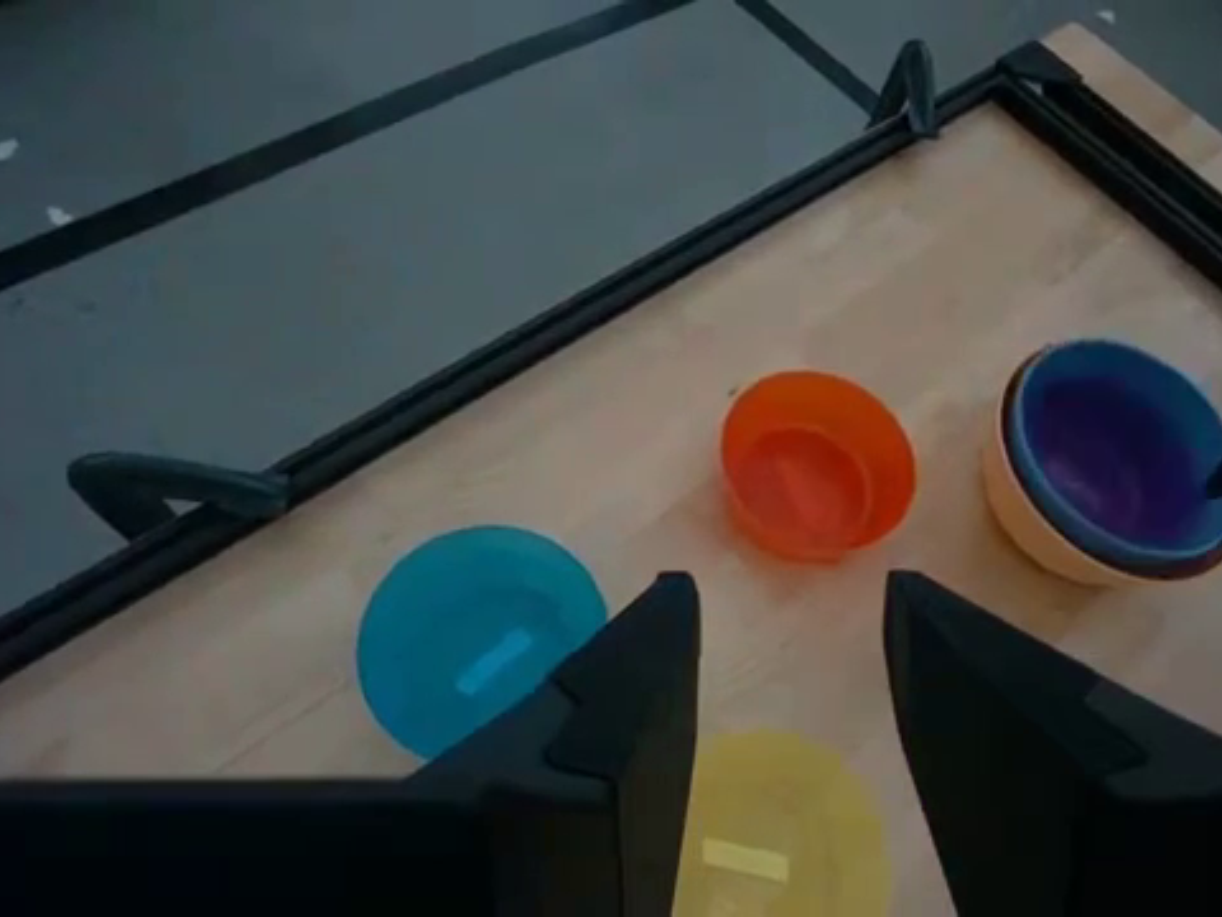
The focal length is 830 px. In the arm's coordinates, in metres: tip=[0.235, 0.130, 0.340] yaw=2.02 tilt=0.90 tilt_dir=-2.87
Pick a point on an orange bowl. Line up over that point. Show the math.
Orange bowl: at (815, 447)
Spot straight below the gripper: (596, 855)
Gap right in the image ~ 0.122 m
Gap up in the image ~ 0.244 m
Image right, in the arm's axes = (cos(yaw), sin(yaw)) = (cos(2.02), sin(2.02)) = (-0.434, 0.901)
Image up, in the arm's axes = (-sin(yaw), cos(yaw)) = (-0.901, -0.434)
Move = gap right * image right + gap up * image up = 0.122 * (-0.434, 0.901) + 0.244 * (-0.901, -0.434) = (-0.273, 0.004) m
Goal = tip + move = (0.235, 0.130) + (-0.273, 0.004) = (-0.038, 0.134) m
Distance to move = sqrt((-0.273)**2 + 0.004**2) = 0.273 m
Lined up before moving (within 0.02 m)? 0.273 >= 0.02, so no
